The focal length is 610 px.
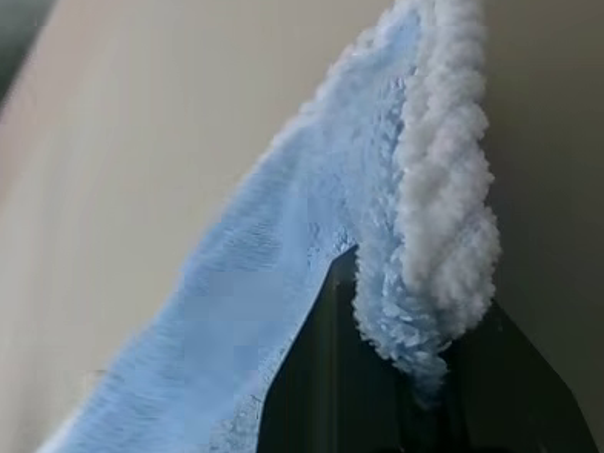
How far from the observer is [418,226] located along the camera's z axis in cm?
6.4

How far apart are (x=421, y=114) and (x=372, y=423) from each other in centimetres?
3.4

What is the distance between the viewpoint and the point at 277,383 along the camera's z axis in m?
0.065

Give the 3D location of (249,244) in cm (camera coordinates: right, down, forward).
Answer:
(-1.3, 0.4, 15.0)

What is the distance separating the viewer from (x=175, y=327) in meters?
0.170

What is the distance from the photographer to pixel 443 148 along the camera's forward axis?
0.066 m

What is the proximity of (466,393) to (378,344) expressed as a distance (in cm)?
1.0

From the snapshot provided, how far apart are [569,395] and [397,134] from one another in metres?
0.039

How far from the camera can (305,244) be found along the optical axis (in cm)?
13.2

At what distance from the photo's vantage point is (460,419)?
61 millimetres

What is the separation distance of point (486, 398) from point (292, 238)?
0.258ft

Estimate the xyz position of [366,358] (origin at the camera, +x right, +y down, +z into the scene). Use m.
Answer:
(0.007, 0.014, 0.063)

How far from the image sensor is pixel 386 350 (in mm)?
64

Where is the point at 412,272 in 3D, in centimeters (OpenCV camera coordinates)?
(1.2, 0.5, 6.3)

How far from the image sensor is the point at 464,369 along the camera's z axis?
6.3 cm

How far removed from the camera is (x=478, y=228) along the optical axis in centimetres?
6.4

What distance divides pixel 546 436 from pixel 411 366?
0.015m
